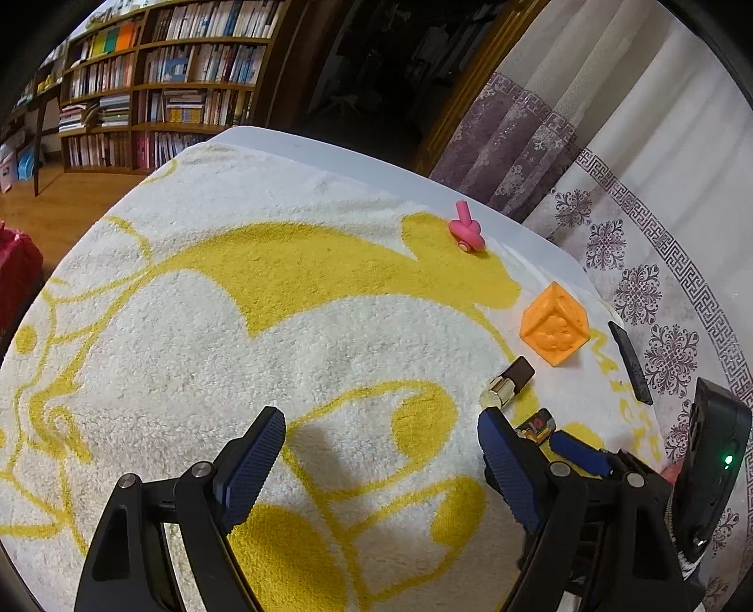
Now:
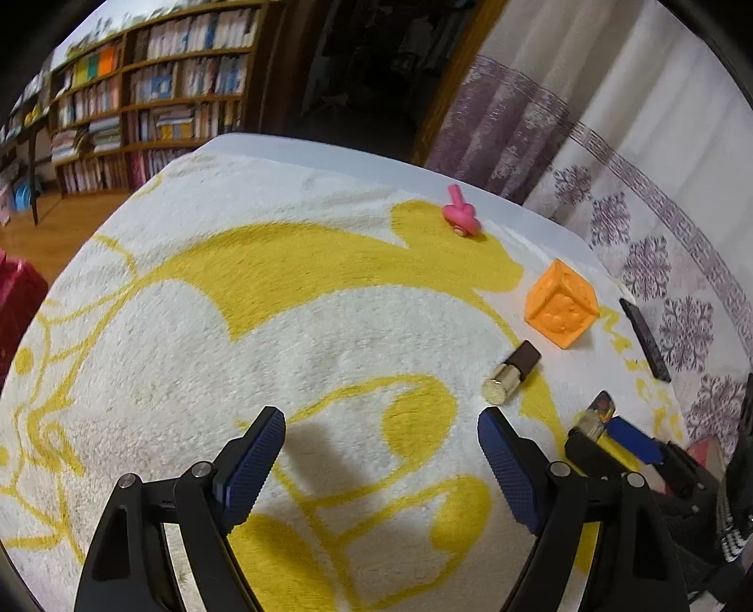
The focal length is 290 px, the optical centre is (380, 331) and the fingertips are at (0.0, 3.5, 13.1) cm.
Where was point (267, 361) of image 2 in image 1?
[283, 359]
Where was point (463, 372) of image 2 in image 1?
[463, 381]
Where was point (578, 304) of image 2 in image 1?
[571, 326]
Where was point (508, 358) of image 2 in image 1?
[504, 372]
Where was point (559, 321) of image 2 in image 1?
[552, 340]
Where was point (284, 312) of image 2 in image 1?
[300, 313]
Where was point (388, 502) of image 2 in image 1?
[395, 497]
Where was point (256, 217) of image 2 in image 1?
[273, 216]
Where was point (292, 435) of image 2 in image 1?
[308, 431]
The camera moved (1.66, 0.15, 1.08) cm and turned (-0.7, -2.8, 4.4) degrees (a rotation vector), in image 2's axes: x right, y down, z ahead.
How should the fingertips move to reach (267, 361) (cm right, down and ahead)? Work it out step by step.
Match in image 1: (283, 359)
Lens distortion: too large to triangulate
Depth by eye ≈ 14.7 cm
Right of the camera ≈ -6.1 cm
Down from the camera ≈ 1.6 cm
From the fingertips = (right, down, depth) - fingertips = (-6.1, 1.6, 14.7) - (0.0, 3.5, 13.1) = (-6.1, -1.9, 1.6) cm
Would closing now pinch that exact spot? no
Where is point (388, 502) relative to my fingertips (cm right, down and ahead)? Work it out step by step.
Match in image 1: (395, 497)
Lens distortion: too large to triangulate
Depth by eye ≈ 12.0 cm
Right of the camera ≈ 0.4 cm
Down from the camera ≈ 8.1 cm
From the fingertips = (right, down, depth) - fingertips = (0.4, 8.1, 12.0) - (0.0, 3.5, 13.1) = (0.4, 4.6, -1.1) cm
Would closing now pinch that exact spot? no
